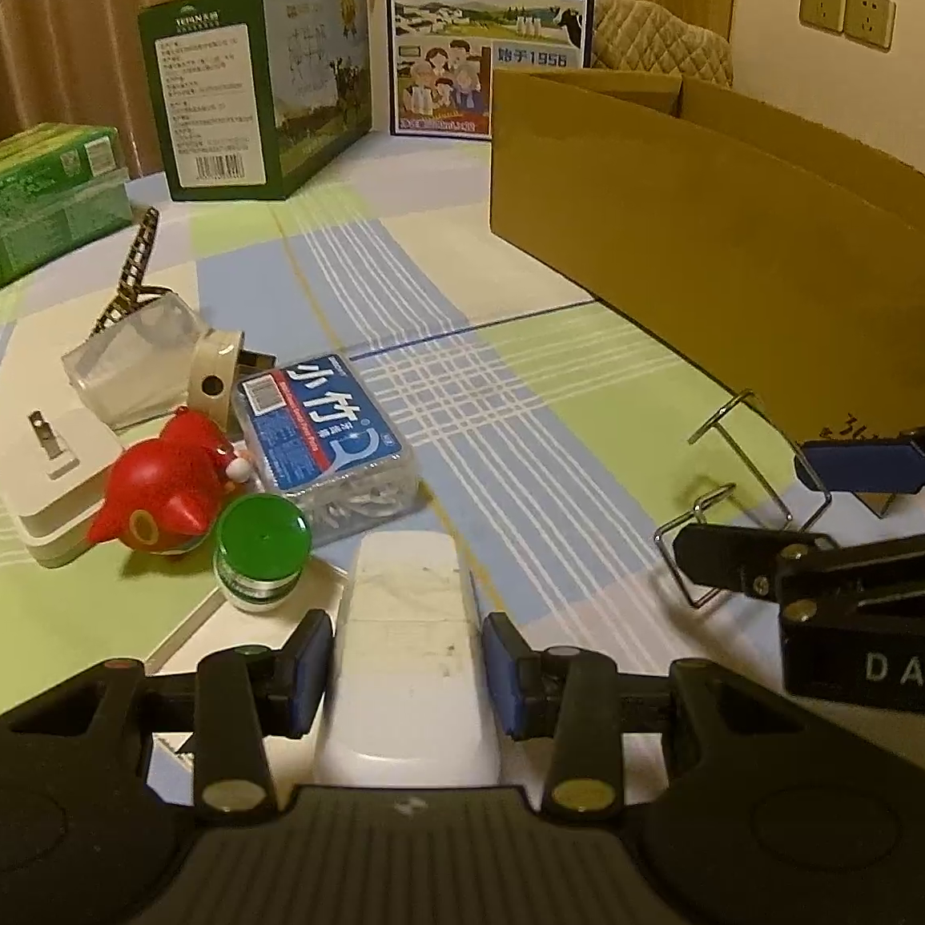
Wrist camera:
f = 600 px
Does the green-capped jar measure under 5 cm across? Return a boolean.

true

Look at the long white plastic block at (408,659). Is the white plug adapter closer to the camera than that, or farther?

farther

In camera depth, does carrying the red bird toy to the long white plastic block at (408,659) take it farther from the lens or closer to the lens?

closer

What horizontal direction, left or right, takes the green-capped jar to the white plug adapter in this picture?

left

